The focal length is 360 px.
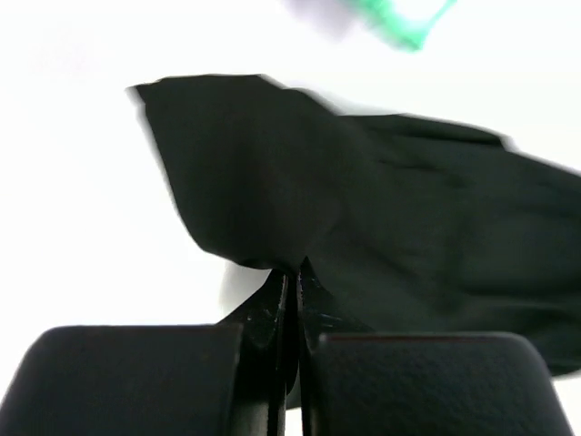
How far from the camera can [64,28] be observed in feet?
0.933

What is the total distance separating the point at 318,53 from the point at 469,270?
266 mm

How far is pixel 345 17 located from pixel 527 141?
0.241 meters

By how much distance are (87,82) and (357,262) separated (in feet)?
0.926

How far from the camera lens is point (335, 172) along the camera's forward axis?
0.329 m

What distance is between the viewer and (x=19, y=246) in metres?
0.284

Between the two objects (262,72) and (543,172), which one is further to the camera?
(543,172)

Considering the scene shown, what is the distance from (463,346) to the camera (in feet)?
0.106

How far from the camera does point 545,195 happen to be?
385mm

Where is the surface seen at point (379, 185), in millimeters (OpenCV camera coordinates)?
(85, -31, 341)

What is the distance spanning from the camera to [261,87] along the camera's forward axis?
0.318m

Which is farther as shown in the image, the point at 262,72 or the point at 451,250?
the point at 451,250

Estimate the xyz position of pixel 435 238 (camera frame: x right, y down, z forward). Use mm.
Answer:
(147, 20, 359)

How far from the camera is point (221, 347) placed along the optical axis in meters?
0.033

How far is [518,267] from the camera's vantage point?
0.378 m

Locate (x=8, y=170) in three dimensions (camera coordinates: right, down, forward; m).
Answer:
(-0.222, -0.037, 0.280)

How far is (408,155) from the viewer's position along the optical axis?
1.150 feet

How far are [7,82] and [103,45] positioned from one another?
3.01 inches

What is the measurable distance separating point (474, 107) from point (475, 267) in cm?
16.8

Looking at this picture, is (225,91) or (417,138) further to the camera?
(417,138)

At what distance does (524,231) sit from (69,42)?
47.0 centimetres
